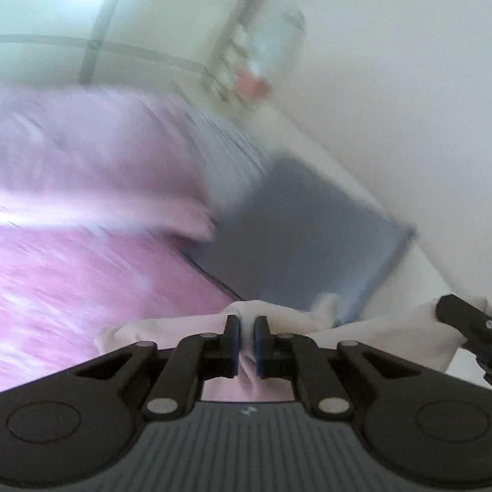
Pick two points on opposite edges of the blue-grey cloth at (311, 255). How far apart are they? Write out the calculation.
Real size: about 37.5 cm
Edge pixels: (234, 209), (372, 292)
Size in pixels = sqrt((372 - 234)^2 + (292 - 209)^2) = 161 px
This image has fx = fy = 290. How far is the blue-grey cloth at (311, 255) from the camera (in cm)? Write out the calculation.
Distance from the camera = focal length * real size / size in pixels = 290 * 37.5 / 161 = 67.5 cm
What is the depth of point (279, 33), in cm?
123.0
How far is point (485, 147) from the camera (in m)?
0.584
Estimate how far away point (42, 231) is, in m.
0.491
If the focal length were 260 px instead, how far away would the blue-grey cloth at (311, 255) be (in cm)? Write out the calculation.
Distance from the camera = focal length * real size / size in pixels = 260 * 37.5 / 161 = 60.6 cm
